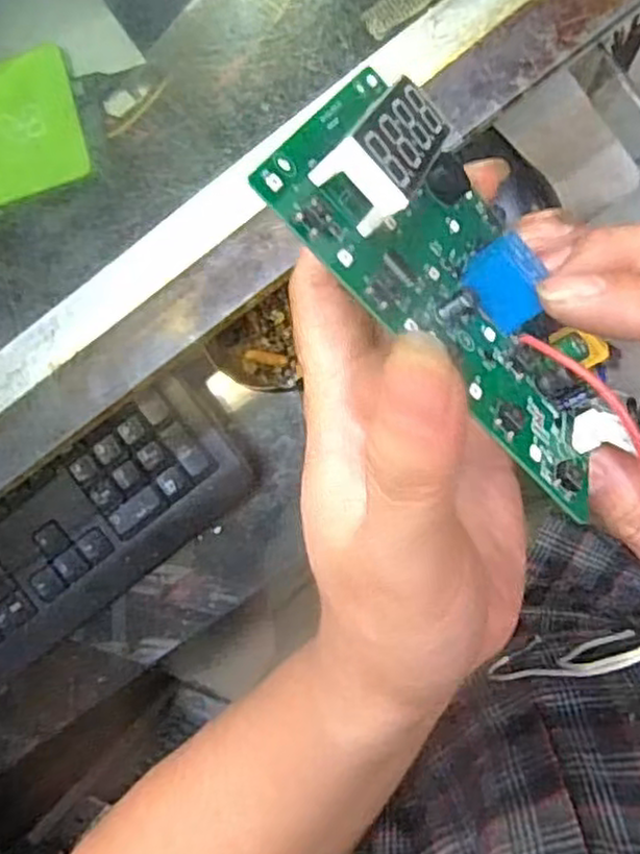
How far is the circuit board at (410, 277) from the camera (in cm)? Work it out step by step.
Edge pixels: (264, 160), (589, 516)
Physical size ≈ 12.6 cm
Size in the image = √((589 − 264)² + (516 − 160)²) = 482 px
Focal length ≈ 740 px
Depth = focal length × physical size / size in the image = 740 × 12.6 / 482 = 19.3 cm
